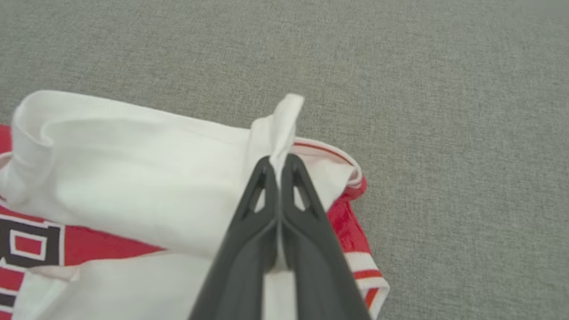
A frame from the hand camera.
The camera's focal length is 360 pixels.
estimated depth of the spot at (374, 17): 10.6 inches.
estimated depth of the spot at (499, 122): 8.9 inches.
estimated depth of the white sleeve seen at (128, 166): 5.3 inches.
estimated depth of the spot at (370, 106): 8.8 inches.
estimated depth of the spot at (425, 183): 7.9 inches.
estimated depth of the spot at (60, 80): 8.5 inches.
